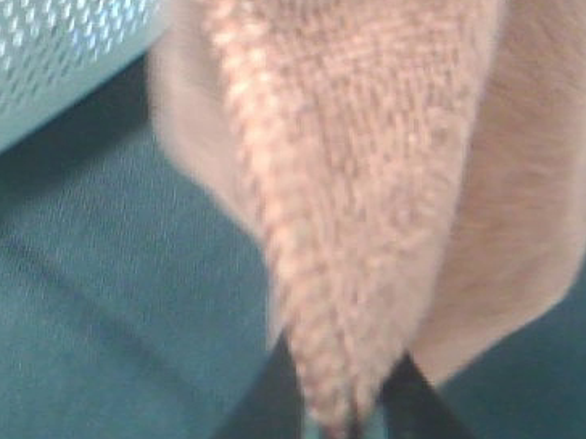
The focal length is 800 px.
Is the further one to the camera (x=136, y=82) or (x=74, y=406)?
(x=136, y=82)

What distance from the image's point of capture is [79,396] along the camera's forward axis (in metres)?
0.392

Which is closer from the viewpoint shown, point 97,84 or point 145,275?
point 145,275

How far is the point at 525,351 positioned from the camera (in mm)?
405

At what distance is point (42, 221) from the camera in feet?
1.459

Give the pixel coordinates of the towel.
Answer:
[380, 71]

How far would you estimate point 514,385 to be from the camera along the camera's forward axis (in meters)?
0.396

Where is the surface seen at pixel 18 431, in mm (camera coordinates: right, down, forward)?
(-124, 95, 383)

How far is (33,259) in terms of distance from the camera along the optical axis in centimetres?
43.2

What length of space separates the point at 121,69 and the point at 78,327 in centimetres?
17.4

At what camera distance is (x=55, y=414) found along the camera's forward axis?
0.387m

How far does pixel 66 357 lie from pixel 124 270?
0.052 m

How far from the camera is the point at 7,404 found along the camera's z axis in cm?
39.0

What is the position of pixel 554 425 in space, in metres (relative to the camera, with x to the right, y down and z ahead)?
(0.123, 0.097, 0.385)

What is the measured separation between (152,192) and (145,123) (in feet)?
0.170

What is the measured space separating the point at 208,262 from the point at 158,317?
0.038 m

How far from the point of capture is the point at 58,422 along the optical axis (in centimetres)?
38.6
